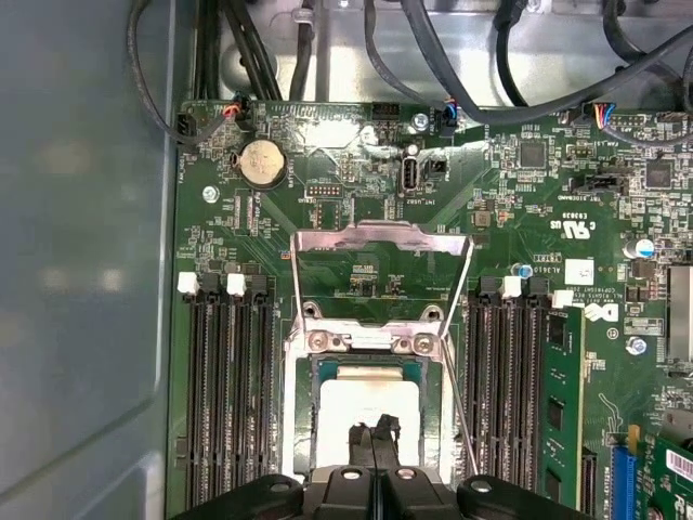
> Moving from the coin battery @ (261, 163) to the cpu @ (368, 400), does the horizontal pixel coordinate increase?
yes
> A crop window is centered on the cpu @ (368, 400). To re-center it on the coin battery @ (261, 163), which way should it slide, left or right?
left
